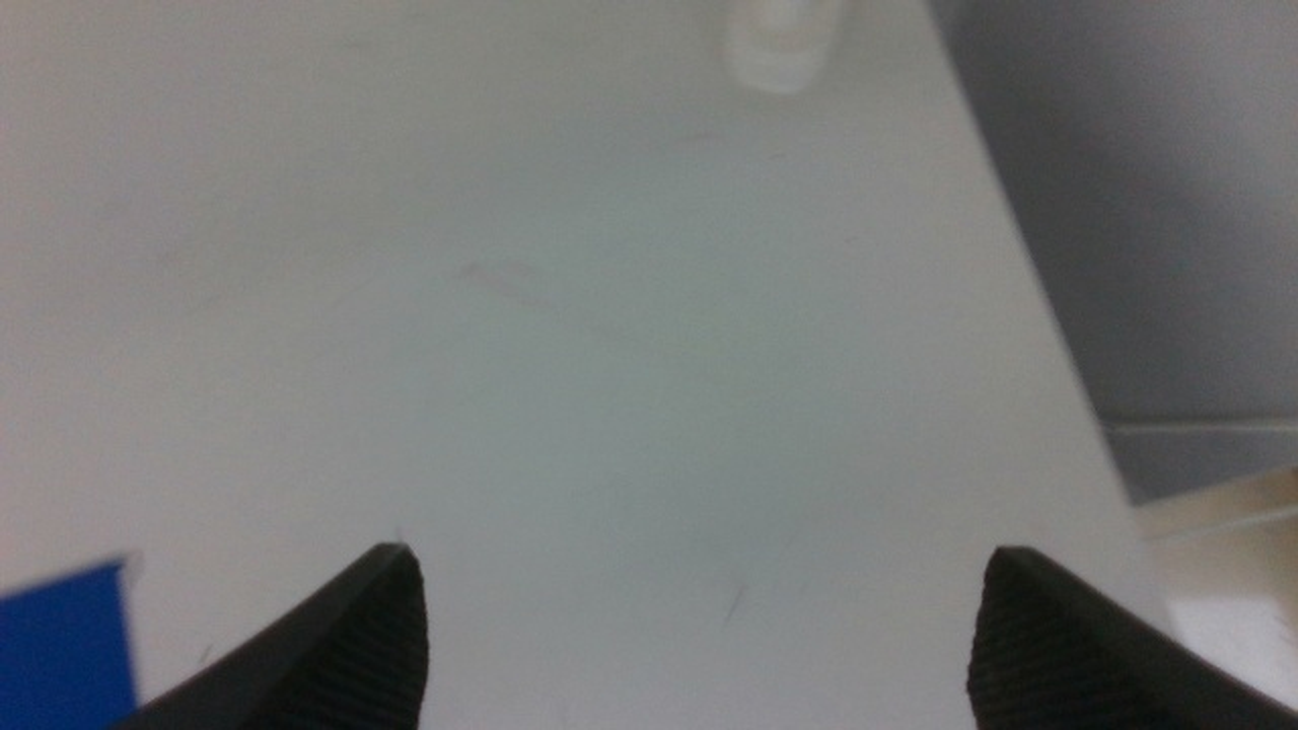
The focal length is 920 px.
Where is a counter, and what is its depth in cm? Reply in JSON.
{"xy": [611, 305], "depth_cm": 40.8}
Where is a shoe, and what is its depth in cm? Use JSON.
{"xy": [781, 43], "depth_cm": 42.5}
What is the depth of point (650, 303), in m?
0.407
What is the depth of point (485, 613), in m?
0.373
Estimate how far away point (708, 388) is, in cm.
39.3
